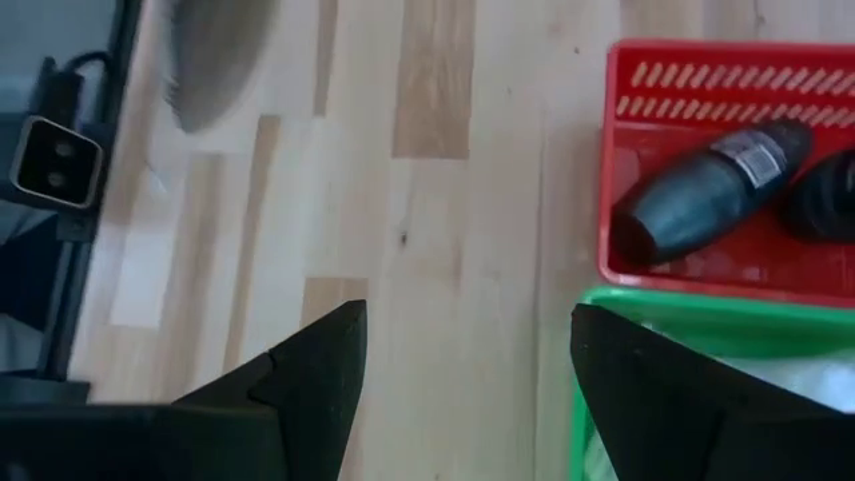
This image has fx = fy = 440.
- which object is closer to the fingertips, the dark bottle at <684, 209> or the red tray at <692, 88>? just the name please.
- the dark bottle
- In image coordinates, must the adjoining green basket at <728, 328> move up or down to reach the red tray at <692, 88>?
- up
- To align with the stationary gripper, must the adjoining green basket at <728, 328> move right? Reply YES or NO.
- NO
